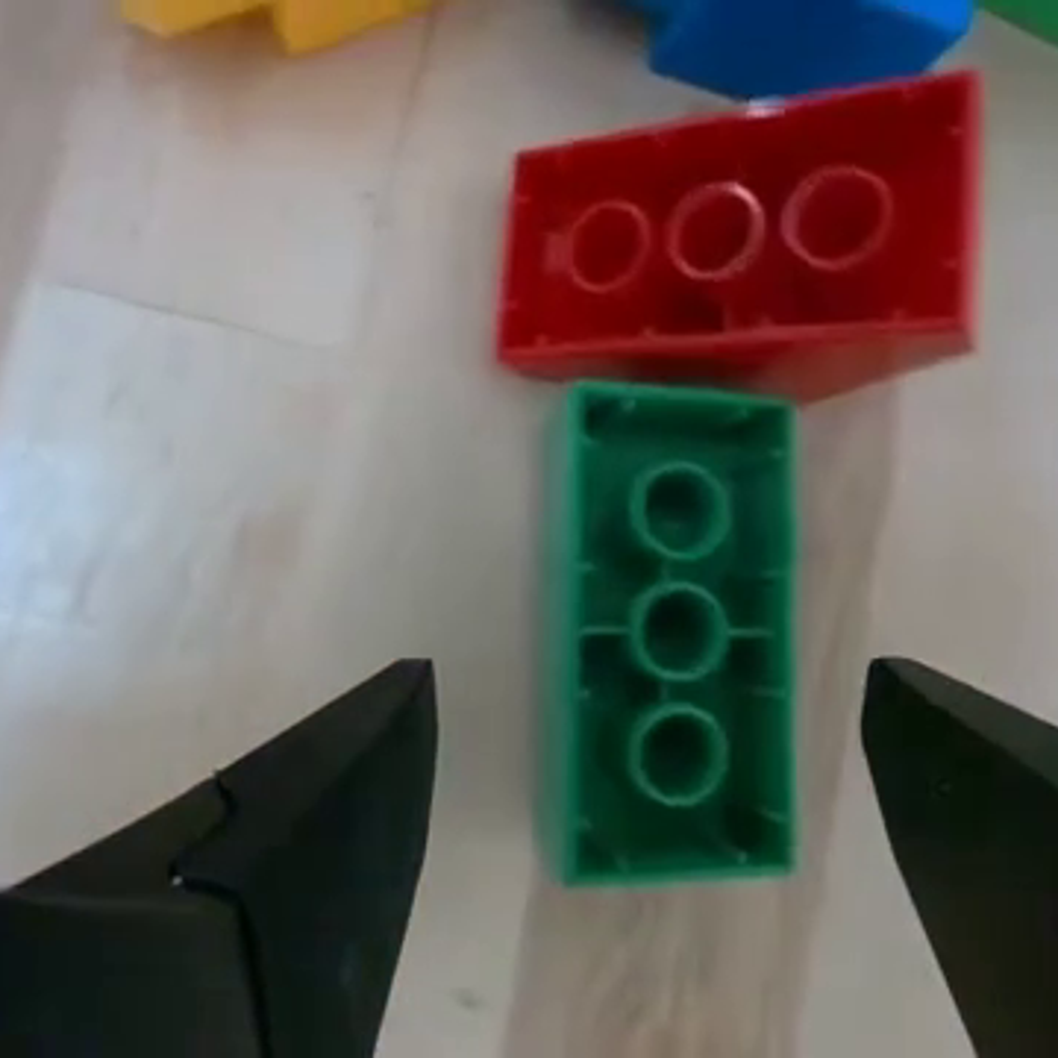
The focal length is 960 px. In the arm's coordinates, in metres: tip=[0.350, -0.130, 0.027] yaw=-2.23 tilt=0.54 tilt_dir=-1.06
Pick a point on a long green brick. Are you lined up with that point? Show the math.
Long green brick: at (668, 777)
Spot straight below the gripper: (628, 701)
Gap right in the picture ≈ 0.005 m
Gap up in the picture ≈ -0.010 m
Picture right, in the arm's axes = (cos(yaw), sin(yaw)) = (cos(-2.23), sin(-2.23)) = (-0.612, -0.790)
Picture up, in the arm's axes = (-sin(yaw), cos(yaw)) = (0.790, -0.612)
Move = gap right × picture right + gap up × picture up = 0.005 × (-0.612, -0.790) + (-0.010) × (0.790, -0.612) = (-0.011, 0.002) m
Goal = tip + move = (0.350, -0.130) + (-0.011, 0.002) = (0.339, -0.128) m
Distance to move = √((-0.011)² + 0.002²) = 0.011 m
Lined up (within 0.02 m)? 0.011 < 0.02, so yes
